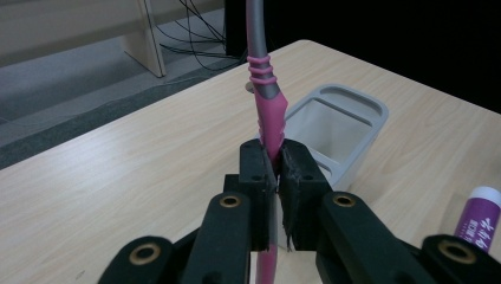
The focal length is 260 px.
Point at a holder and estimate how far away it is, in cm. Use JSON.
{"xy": [336, 127], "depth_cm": 29.2}
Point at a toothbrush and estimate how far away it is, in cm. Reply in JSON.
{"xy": [271, 118], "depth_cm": 9.4}
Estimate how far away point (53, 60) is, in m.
1.847
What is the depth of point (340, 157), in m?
0.325
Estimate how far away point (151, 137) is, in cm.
38.3
